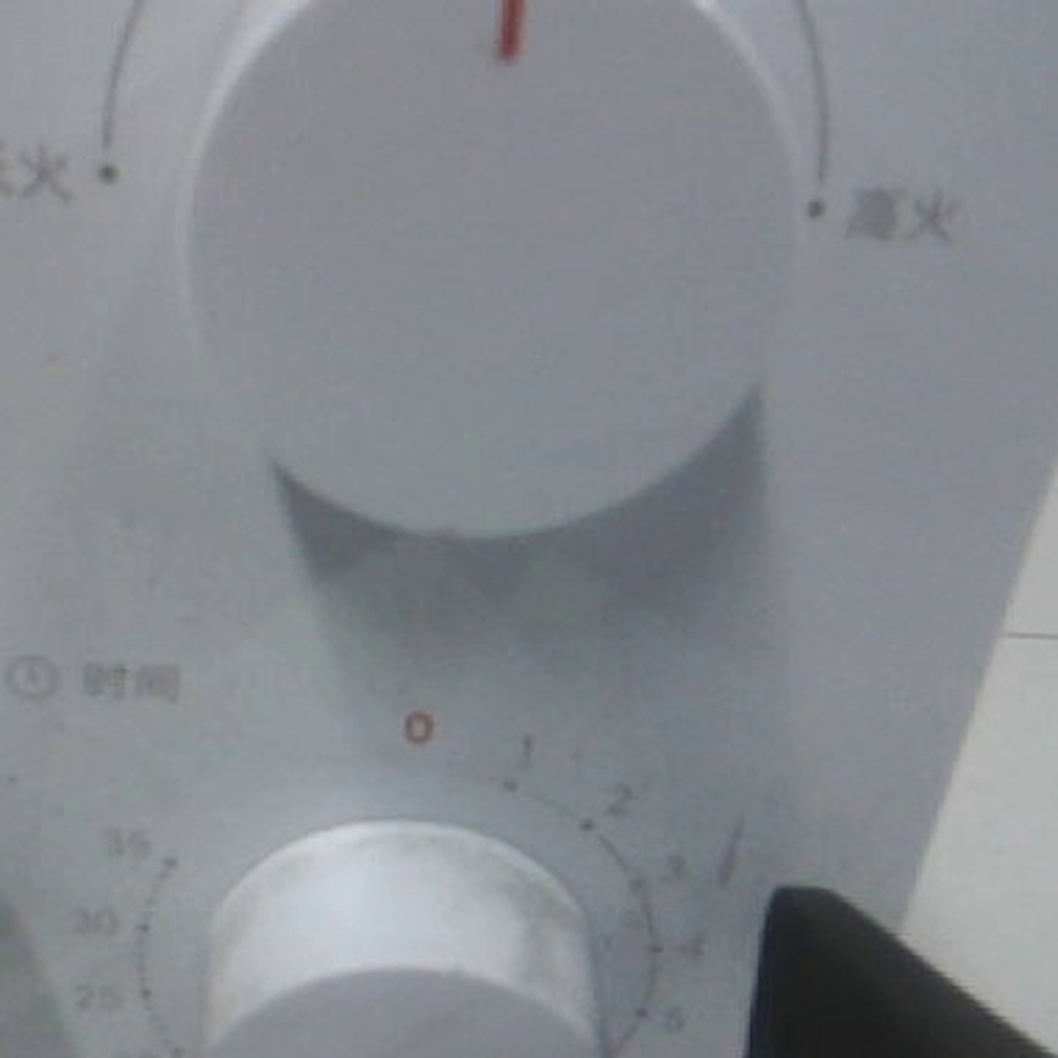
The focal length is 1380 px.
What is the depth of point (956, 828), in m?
0.33
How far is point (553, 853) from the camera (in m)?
0.12
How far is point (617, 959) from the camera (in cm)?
13.1
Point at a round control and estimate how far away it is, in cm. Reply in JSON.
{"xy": [490, 242], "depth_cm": 8.1}
